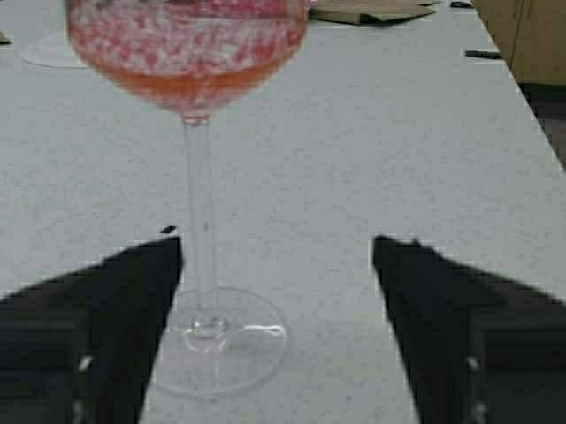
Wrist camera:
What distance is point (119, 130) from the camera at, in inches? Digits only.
17.4
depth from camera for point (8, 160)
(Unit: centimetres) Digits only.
39.9
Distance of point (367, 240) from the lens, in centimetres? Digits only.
29.8
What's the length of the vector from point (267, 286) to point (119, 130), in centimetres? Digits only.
23.4
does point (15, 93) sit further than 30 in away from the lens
No
